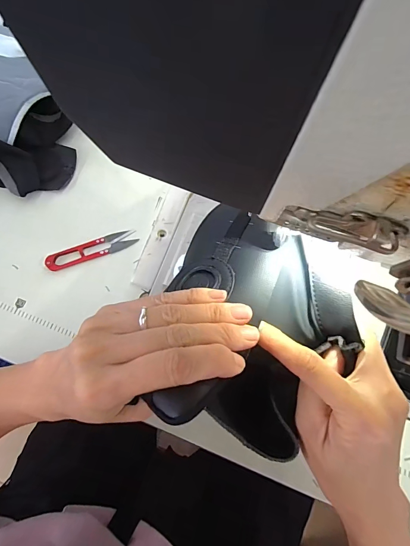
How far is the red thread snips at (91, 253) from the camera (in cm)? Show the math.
Opposite edges: (47, 269), (139, 239)
True size ≈ 12.6 cm
Size in pixels = sqrt((139 - 47)^2 + (269 - 239)^2) = 97 px
Focal length ≈ 340 px
Distance from the camera = focal length * true size / size in pixels = 340 * 12.6 / 97 = 44.2 cm
